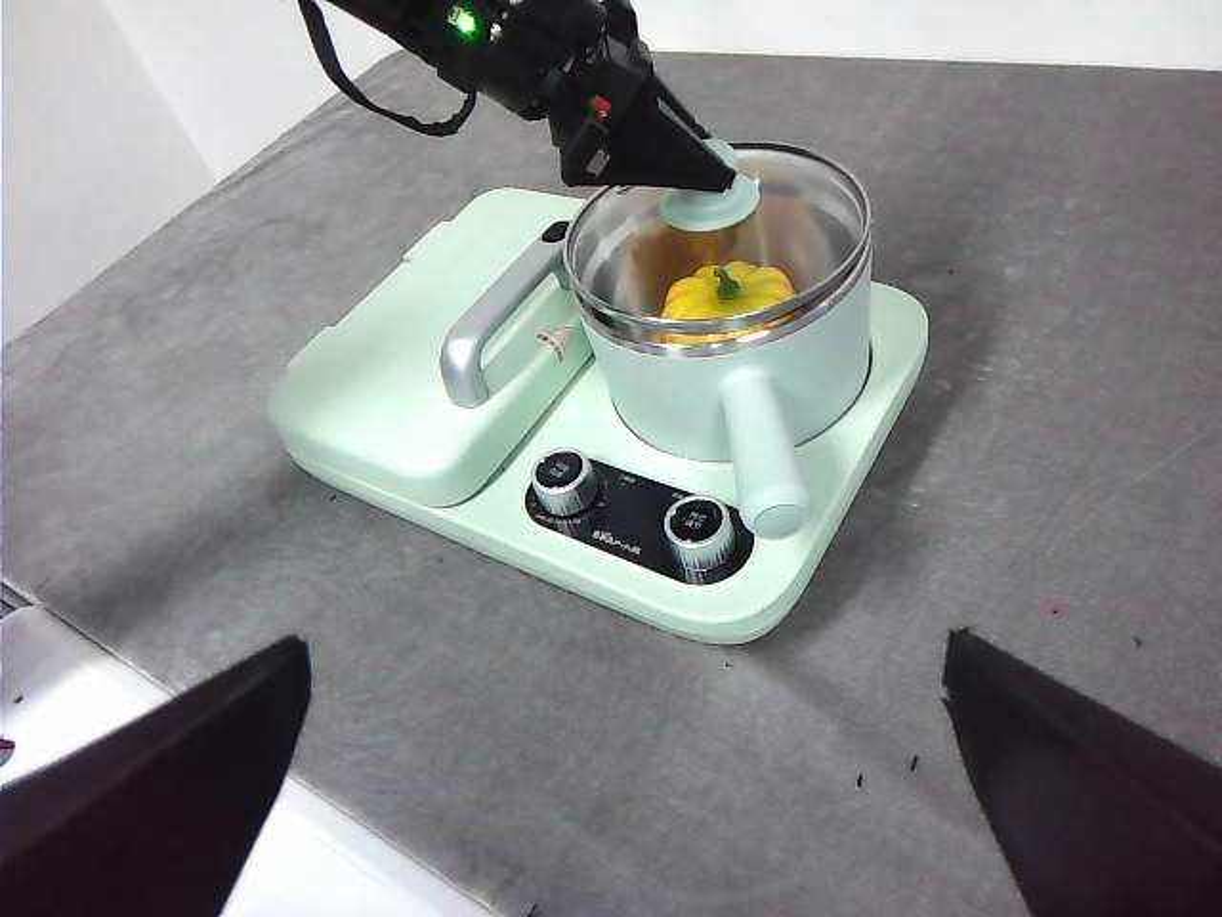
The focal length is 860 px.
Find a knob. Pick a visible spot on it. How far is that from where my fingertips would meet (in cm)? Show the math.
Where the fingertips would meet: at (633, 662), depth ≈ 12.3 cm
Knob: at (566, 482), depth ≈ 45.8 cm
Forward = object depth − fingertip depth = 45.8 − 12.3 = 33.5 cm
Right of the fingertips ≈ -3.3 cm
Down from the fingertips ≈ -1.6 cm
Total distance = √(forward² + right² + down²) = √(33.5² + (-3.3)² + (-1.6)²) = 33.7 cm
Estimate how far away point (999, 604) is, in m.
0.439
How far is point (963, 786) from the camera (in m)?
0.386
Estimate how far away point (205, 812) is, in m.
0.098
